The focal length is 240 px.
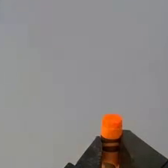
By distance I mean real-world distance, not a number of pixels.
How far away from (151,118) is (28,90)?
6.50 inches

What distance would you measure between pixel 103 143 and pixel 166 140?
0.17m

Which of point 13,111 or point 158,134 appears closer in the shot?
point 158,134

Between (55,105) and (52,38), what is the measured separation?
9.9 centimetres

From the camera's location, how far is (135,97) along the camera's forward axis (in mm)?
271

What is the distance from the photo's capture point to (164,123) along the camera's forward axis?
0.821 ft

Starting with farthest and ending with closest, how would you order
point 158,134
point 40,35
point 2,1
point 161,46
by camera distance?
point 2,1
point 40,35
point 161,46
point 158,134

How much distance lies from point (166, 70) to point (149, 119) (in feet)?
0.19

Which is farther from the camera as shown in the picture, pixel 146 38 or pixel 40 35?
pixel 40 35

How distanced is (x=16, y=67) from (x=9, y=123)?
8.1cm

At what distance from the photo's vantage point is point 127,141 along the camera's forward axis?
9.2 cm

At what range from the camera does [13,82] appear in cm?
34.4

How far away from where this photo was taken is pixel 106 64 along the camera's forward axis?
0.30 meters

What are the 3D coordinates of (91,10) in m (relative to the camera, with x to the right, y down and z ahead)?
(0.010, -0.098, 0.336)

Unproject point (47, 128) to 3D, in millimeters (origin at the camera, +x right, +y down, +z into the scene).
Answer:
(-45, 56, 298)

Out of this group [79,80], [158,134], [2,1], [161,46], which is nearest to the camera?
[158,134]

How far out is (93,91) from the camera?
0.960 feet

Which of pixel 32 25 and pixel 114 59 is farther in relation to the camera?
pixel 32 25

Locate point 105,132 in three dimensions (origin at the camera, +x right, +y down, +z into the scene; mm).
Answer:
(9, 20, 98)

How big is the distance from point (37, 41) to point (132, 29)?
5.31 inches

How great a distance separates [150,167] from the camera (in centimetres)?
7.0

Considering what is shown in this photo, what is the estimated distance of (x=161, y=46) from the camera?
0.28m

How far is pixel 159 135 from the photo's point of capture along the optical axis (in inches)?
9.74
